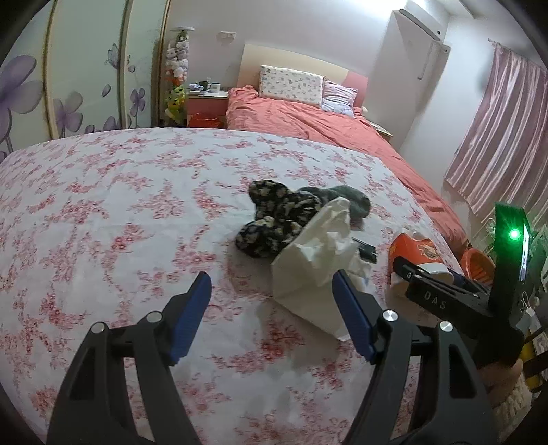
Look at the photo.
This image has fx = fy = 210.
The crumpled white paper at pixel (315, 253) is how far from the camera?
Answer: 14 centimeters.
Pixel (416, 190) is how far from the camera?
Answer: 103 centimeters.
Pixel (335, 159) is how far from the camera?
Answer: 40 centimeters.
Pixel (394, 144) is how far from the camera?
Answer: 262 centimeters.
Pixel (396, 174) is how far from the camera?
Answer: 114 centimeters.
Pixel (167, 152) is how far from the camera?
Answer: 29 centimeters.
